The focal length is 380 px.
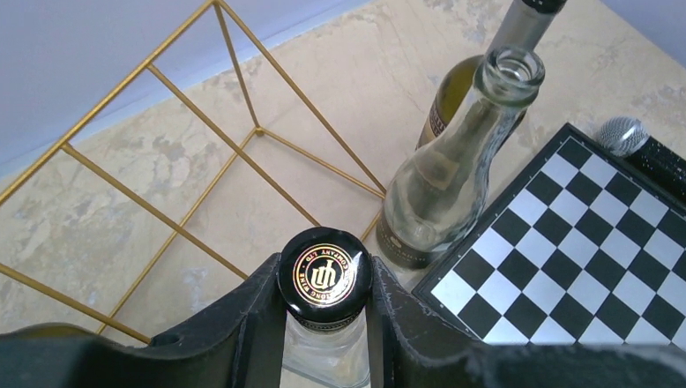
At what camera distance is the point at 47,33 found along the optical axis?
42.0 centimetres

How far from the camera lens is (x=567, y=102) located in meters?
0.54

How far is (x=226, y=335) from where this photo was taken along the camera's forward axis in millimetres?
73

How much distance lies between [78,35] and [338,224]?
0.37 m

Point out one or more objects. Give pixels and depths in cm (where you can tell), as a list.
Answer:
- gold wires [147, 207]
- cap [324, 273]: 11.5 cm

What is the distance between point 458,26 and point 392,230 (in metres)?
0.41

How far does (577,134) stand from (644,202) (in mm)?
114

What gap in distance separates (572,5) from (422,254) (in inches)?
21.41

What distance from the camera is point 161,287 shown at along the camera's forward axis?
1.405 ft

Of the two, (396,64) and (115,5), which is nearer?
(115,5)

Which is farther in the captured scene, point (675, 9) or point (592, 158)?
point (675, 9)

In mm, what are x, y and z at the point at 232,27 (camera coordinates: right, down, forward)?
(-161, -241, 552)

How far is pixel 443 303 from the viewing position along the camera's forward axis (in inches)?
15.93

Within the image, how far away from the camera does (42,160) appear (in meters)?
0.26

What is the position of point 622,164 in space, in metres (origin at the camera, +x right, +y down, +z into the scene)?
(0.359, -0.038, 0.477)

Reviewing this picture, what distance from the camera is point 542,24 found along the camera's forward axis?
0.23 m

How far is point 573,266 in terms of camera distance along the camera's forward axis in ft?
1.38
